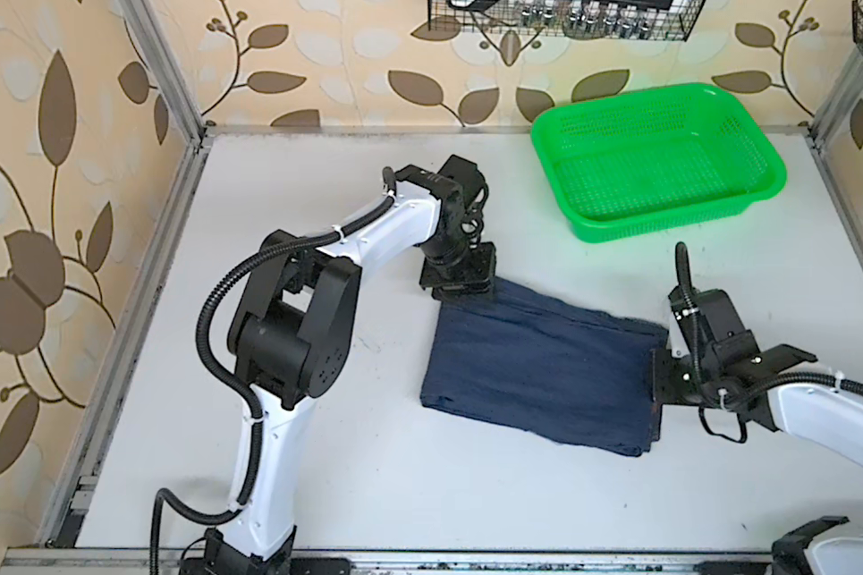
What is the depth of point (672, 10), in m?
0.866
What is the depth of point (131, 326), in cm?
103.1
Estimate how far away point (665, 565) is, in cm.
78.5
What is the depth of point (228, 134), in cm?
124.3
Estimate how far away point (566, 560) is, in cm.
78.5
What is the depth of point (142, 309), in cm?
103.7
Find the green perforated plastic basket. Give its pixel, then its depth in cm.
(623, 164), 117.4 cm
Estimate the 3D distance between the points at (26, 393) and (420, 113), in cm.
73.5
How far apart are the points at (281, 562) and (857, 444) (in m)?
0.551
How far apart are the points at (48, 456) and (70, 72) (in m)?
0.509
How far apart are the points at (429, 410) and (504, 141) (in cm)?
53.0
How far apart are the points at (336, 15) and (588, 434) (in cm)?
74.0
